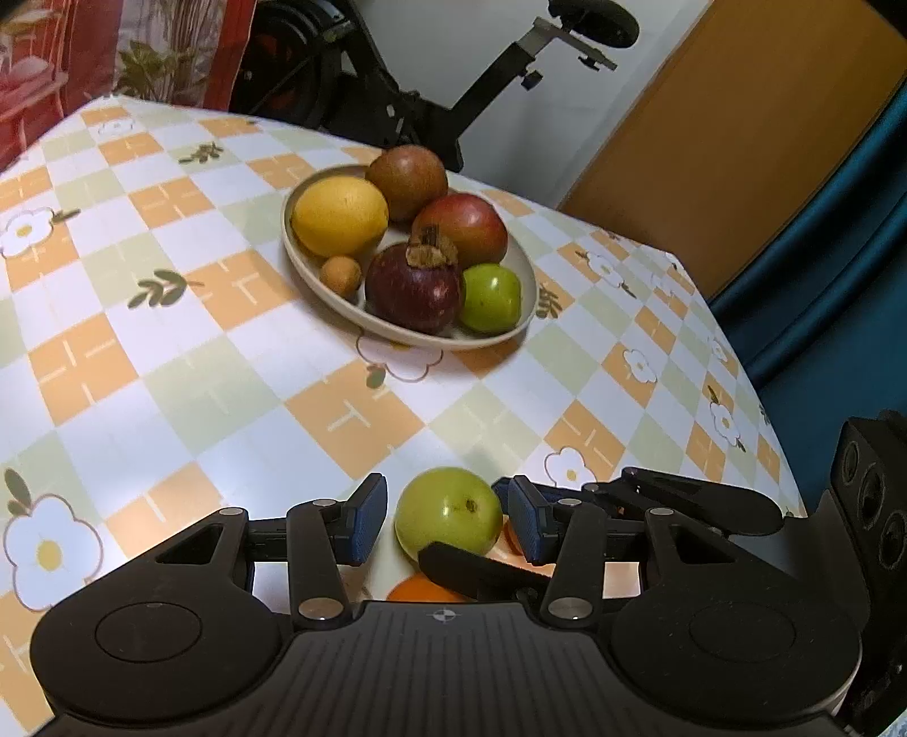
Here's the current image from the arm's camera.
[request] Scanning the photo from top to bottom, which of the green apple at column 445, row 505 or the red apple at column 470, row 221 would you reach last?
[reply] The green apple
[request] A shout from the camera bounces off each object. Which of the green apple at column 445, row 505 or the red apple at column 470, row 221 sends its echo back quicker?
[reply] The green apple
